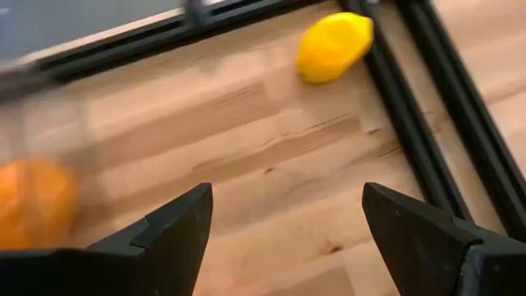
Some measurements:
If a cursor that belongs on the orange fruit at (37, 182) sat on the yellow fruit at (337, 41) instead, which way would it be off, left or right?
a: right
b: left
a
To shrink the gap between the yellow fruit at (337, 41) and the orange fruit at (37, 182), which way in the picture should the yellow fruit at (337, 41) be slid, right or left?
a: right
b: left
b
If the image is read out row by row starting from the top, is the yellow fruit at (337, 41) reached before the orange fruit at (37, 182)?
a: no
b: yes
b
